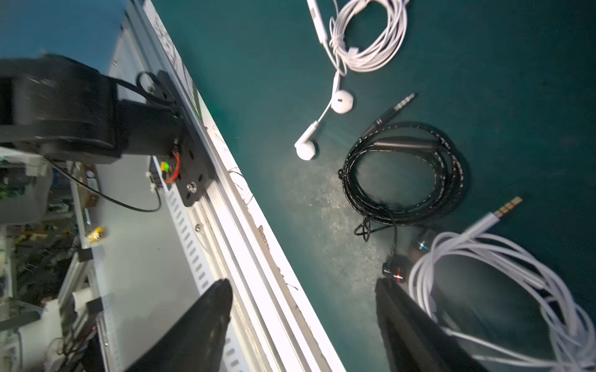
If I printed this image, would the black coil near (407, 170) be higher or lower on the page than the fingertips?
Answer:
higher
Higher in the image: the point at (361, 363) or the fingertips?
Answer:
the fingertips
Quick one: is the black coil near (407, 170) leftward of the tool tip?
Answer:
nope
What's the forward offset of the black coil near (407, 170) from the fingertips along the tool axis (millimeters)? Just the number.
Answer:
71
